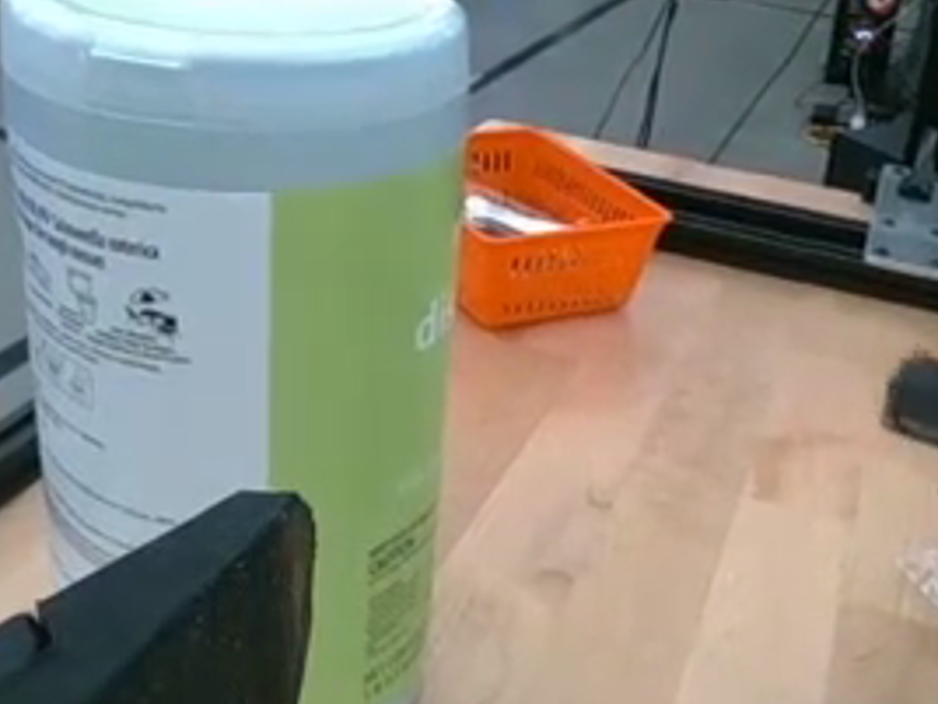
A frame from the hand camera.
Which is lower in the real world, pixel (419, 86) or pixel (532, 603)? Pixel (532, 603).
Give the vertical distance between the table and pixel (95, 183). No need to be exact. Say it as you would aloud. Nineteen centimetres.
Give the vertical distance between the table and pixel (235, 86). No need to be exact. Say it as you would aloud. Twenty-one centimetres.
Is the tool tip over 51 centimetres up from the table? Nope.
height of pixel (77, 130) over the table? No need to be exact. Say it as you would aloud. Twenty centimetres.
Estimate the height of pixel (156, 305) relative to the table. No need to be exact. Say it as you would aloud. Sixteen centimetres.
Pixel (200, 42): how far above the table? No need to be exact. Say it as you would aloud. Twenty-two centimetres.
